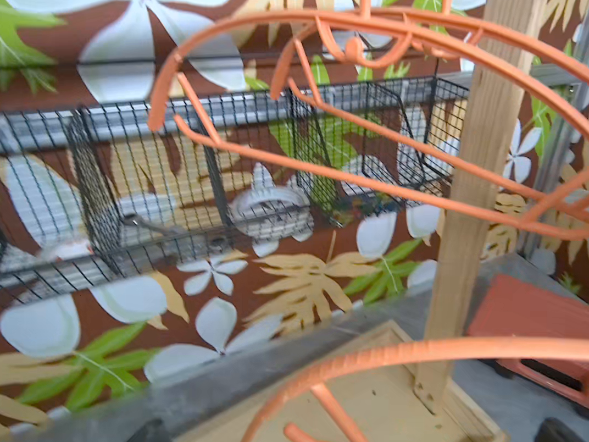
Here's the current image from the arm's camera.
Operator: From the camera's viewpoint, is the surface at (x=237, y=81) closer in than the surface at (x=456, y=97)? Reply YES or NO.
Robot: YES
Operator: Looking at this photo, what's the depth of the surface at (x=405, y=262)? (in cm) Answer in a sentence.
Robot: I'd say 72.9 centimetres.
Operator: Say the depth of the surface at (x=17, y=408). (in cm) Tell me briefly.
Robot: 57.9 centimetres.
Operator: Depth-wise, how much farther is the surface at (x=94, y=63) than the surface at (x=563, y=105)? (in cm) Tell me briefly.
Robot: Something like 23.9 centimetres.
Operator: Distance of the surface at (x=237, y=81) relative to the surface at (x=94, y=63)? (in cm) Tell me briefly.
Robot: Estimated: 14.4 centimetres.
